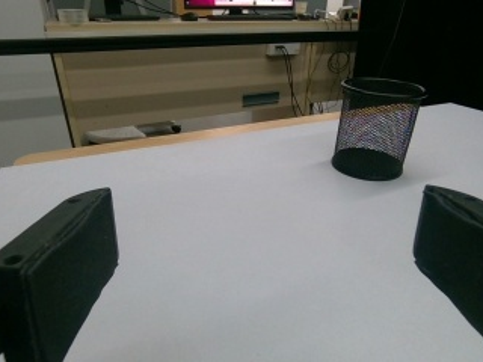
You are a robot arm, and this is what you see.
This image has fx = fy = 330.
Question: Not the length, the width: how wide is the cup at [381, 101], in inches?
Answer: About 3.0 inches

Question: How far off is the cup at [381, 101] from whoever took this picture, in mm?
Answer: About 328 millimeters

